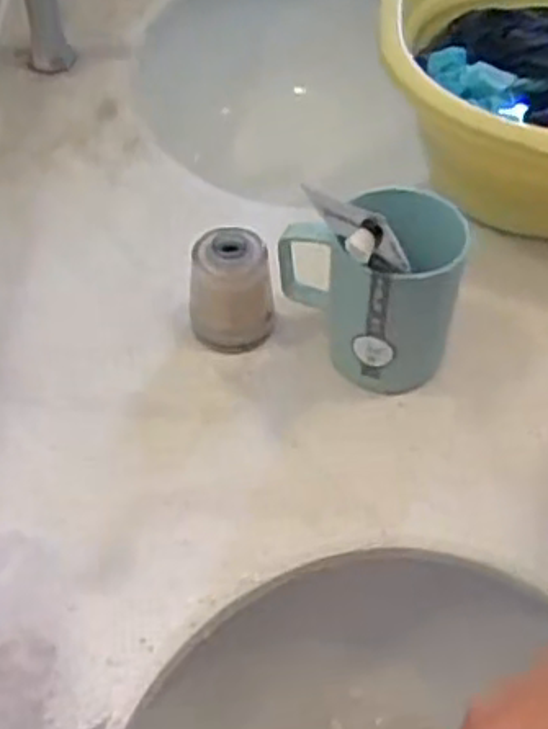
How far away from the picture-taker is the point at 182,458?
21.88 inches

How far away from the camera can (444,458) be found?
0.551 meters

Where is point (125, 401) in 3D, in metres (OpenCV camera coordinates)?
(-0.092, 0.022, 0.583)

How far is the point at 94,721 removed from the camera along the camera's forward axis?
0.458m

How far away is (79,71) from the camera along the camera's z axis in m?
0.844

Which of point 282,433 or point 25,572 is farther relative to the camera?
point 282,433

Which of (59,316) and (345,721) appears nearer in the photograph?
(345,721)

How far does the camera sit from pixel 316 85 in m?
1.003

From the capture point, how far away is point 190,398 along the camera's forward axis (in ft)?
1.923

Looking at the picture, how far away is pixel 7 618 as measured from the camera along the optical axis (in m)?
0.488

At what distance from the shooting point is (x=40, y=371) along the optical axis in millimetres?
598

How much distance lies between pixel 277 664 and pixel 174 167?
383mm

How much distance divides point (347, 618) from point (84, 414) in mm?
204

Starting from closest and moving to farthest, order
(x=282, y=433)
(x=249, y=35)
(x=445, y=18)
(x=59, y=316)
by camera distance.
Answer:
(x=282, y=433) → (x=59, y=316) → (x=445, y=18) → (x=249, y=35)

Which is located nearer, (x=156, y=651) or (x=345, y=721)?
(x=156, y=651)

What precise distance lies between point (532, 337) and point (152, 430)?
25.7cm

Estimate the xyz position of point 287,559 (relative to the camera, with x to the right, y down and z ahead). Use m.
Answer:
(0.007, 0.106, 0.512)

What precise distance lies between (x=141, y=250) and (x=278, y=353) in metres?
0.147

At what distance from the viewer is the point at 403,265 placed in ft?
1.636

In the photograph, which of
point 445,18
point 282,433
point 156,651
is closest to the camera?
point 156,651

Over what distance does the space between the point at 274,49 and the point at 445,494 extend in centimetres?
61.0

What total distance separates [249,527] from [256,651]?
3.60 inches

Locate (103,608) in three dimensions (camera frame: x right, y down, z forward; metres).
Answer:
(-0.087, 0.125, 0.492)
